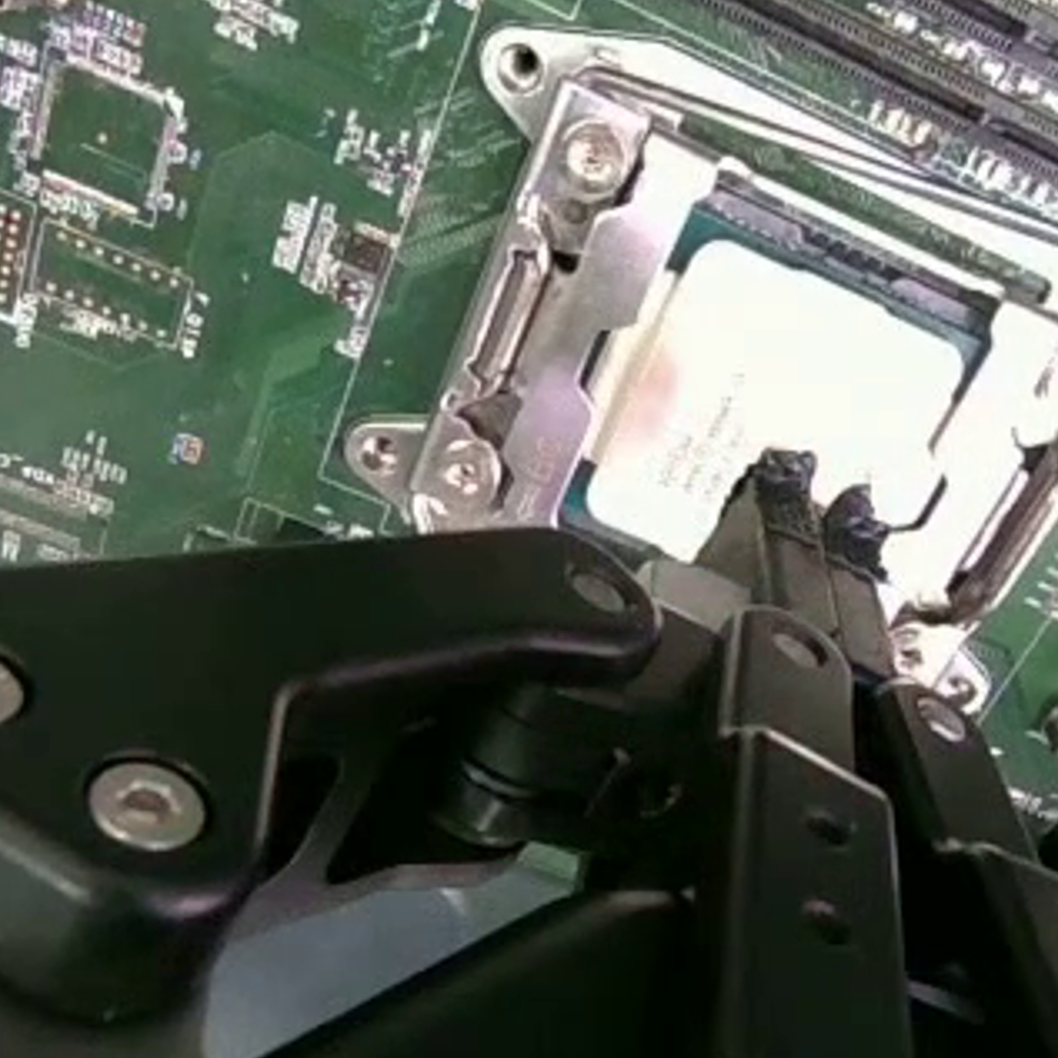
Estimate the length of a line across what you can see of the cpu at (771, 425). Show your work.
True size ≈ 4.4 cm
Edges: (626, 363), (927, 492)
Size in pixels = √((927 − 626)² + (492 − 363)²) = 327 px
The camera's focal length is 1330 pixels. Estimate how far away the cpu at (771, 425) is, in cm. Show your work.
Distance from the camera = focal length × true size / size in pixels = 1330 × 4.4 / 327 = 17.9 cm
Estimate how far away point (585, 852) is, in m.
0.113
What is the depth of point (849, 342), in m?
0.170
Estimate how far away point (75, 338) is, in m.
0.181
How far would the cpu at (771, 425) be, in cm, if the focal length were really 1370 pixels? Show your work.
Distance from the camera = focal length × true size / size in pixels = 1370 × 4.4 / 327 = 18.4 cm
